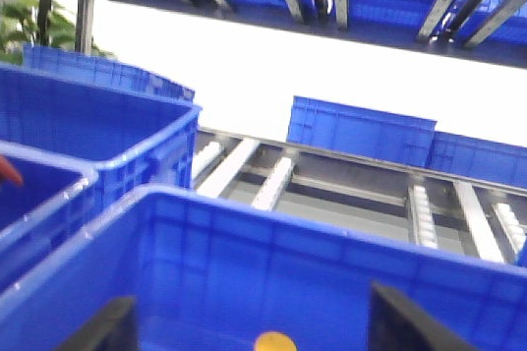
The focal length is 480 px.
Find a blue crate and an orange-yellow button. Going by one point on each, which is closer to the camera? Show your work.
Blue crate: at (347, 129), depth ≈ 148.6 cm
Orange-yellow button: at (275, 348), depth ≈ 43.2 cm
Comparison: 43.2 < 148.6
Answer: orange-yellow button
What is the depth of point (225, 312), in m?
0.526
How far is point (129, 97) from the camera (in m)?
0.814
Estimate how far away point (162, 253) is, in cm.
51.8
